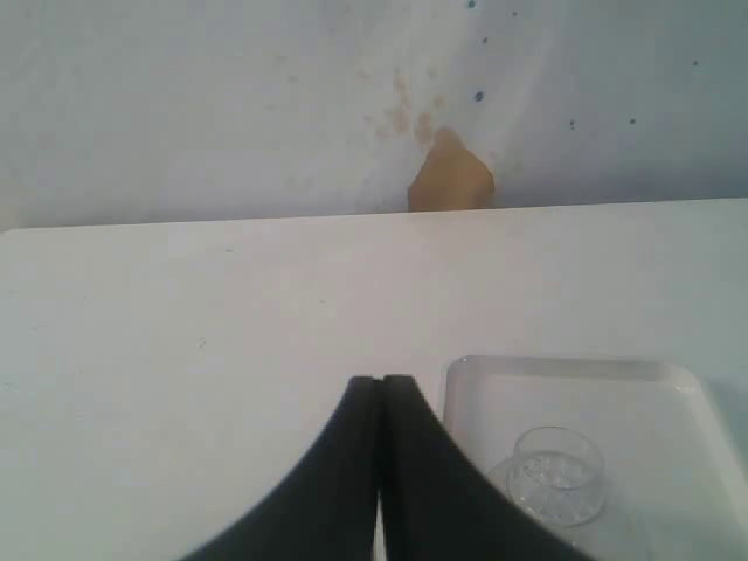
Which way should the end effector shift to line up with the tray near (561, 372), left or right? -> right
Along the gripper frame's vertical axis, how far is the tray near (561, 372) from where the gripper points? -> 15.8 cm down
